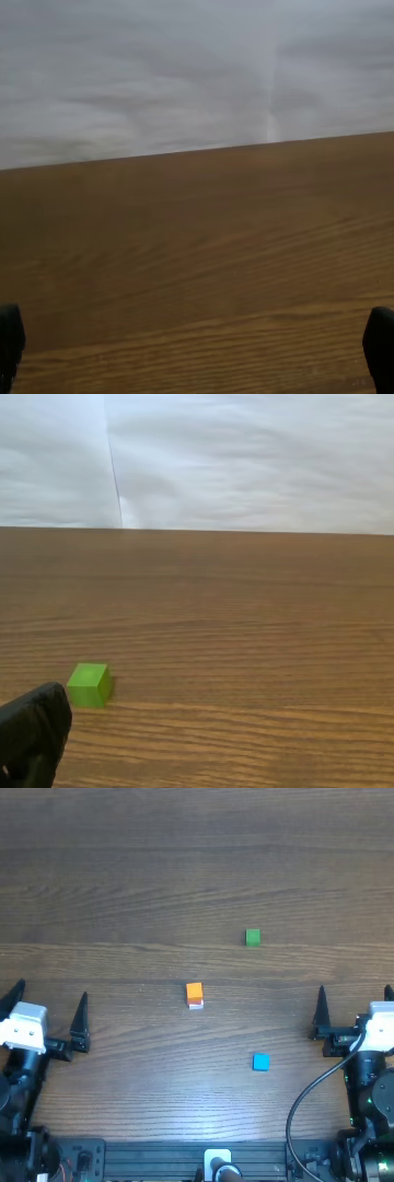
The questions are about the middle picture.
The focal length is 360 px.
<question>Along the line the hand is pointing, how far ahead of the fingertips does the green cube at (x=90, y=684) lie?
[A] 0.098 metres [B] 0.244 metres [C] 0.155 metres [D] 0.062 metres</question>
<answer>C</answer>
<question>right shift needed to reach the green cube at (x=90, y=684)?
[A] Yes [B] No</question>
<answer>B</answer>
